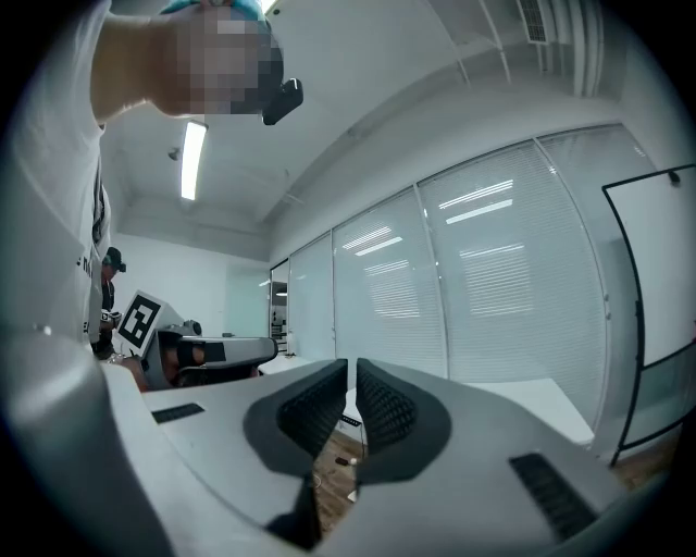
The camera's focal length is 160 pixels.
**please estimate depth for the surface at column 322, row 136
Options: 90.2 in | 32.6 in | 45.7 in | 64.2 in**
64.2 in

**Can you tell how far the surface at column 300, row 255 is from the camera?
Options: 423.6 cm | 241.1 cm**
241.1 cm

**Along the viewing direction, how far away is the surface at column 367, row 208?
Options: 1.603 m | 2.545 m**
1.603 m

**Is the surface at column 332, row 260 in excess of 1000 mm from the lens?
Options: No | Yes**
Yes

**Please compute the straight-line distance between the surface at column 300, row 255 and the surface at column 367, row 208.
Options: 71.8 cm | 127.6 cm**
127.6 cm

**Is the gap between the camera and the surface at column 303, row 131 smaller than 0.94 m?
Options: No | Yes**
No

